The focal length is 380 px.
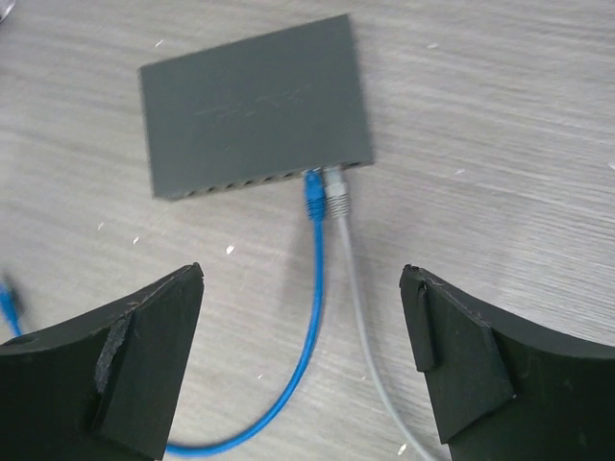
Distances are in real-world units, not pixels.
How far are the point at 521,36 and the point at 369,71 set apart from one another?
0.103 meters

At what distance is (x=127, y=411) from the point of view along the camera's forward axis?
0.297 ft

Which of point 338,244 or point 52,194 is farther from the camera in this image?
point 52,194

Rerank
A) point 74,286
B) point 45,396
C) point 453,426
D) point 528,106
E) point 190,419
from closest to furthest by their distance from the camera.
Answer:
1. point 45,396
2. point 453,426
3. point 528,106
4. point 190,419
5. point 74,286

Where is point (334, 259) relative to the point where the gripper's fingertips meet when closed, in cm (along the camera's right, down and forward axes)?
(2.1, 0.3, 12.0)

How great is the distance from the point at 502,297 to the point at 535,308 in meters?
0.022

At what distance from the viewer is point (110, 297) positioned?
302 millimetres

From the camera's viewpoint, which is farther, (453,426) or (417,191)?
(417,191)

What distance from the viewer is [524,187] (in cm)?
24.8

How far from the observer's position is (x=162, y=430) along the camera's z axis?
4.41 inches

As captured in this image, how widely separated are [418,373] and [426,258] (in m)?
0.078

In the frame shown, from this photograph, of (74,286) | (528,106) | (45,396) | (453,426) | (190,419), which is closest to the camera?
(45,396)

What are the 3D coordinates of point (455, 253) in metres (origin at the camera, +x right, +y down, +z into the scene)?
(0.099, 0.016, 0.255)

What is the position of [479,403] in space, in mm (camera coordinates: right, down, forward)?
(40, 40, 87)

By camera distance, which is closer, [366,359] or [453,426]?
[453,426]

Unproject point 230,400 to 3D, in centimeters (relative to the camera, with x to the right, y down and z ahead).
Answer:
(-5.9, 12.7, 28.0)

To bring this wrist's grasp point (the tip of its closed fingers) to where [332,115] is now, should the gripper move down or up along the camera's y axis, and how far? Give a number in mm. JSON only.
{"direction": "up", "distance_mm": 93}

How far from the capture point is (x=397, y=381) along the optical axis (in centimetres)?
25.9

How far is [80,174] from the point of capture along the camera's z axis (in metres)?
0.310

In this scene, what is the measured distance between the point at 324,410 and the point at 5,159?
0.340m

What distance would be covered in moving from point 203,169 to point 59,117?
0.158 meters

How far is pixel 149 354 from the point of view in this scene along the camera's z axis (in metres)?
0.102

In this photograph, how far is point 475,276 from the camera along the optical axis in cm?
25.2

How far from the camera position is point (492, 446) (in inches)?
3.24

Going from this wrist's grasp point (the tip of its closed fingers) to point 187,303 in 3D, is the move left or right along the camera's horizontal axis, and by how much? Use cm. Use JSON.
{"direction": "left", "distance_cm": 4.0}

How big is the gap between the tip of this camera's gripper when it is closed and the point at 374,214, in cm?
12.9

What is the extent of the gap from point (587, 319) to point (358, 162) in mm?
178
